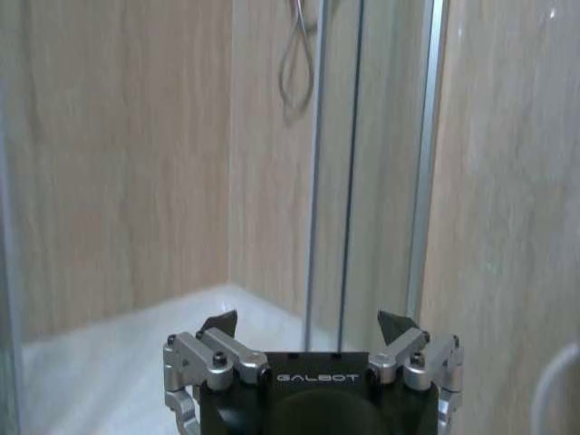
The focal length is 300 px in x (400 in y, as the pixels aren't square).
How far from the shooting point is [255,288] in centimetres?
115.6

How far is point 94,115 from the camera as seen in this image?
0.859m

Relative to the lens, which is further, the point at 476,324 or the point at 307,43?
the point at 307,43

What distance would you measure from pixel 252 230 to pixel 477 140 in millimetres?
769

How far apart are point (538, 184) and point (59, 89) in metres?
1.181

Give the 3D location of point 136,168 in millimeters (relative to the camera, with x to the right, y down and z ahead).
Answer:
(-512, -131, 955)

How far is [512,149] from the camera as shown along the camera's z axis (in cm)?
62.5

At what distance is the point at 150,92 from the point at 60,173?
31.7cm

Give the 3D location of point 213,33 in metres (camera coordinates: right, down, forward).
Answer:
(-0.293, -0.521, 1.078)

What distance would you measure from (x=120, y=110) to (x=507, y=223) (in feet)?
3.508

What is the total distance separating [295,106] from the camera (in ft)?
3.255

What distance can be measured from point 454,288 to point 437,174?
0.696 ft

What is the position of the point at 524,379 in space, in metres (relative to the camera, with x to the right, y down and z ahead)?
(0.503, 0.258, 0.632)

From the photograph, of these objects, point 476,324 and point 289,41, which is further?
point 289,41

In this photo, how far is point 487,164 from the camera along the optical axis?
0.653 meters

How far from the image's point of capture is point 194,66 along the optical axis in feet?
3.422

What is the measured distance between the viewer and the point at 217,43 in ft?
3.593

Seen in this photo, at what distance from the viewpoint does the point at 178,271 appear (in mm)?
1109

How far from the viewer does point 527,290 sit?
61.8 cm

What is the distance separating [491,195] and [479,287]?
0.528 feet

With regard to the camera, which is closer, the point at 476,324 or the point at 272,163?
the point at 476,324
